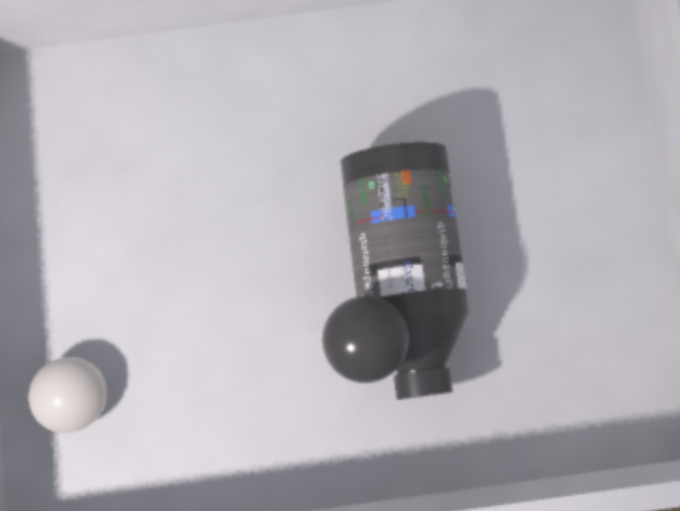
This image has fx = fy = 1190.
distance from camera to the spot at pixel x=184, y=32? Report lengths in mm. 695
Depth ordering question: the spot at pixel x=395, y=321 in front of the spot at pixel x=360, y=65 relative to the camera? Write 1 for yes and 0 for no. 1
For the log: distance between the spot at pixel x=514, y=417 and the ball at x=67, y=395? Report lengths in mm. 236
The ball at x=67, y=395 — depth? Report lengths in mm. 637
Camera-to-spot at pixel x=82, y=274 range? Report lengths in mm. 684
